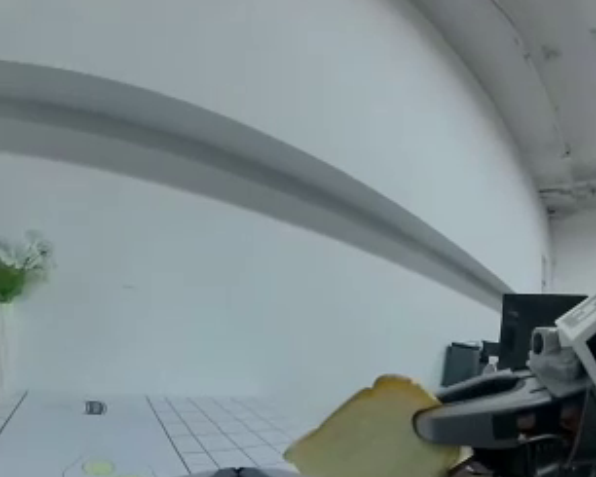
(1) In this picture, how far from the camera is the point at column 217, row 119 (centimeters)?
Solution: 73.8 cm
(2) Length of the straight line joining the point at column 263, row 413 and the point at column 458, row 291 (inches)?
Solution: 60.8 in
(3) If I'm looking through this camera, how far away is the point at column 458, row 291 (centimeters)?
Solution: 174.7 cm
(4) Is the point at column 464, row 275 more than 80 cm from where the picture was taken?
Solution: Yes
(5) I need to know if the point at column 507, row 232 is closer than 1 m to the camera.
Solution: No
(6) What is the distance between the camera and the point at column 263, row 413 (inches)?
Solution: 25.4 in
